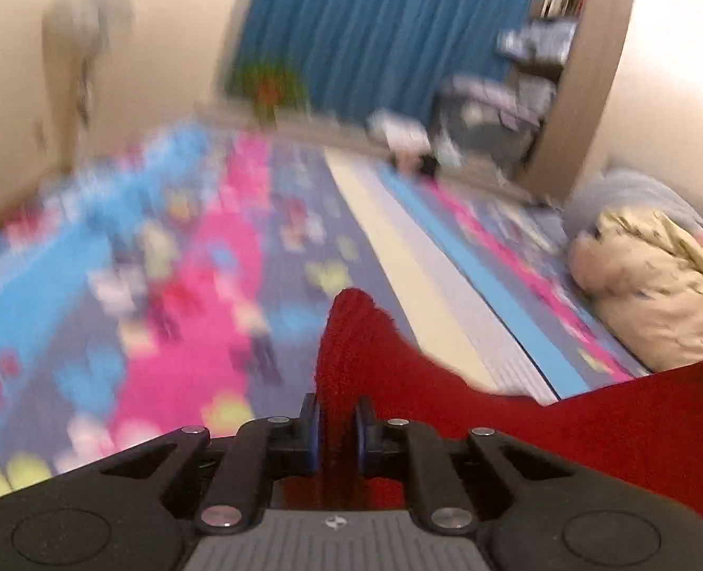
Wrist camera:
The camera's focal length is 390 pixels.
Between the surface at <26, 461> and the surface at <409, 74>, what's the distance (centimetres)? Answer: 274 centimetres
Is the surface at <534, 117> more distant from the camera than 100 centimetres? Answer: Yep
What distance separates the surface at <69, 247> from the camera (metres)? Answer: 0.44 metres
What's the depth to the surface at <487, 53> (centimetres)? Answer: 237 centimetres
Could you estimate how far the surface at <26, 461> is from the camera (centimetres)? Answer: 19 centimetres
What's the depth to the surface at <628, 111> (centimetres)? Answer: 184 centimetres
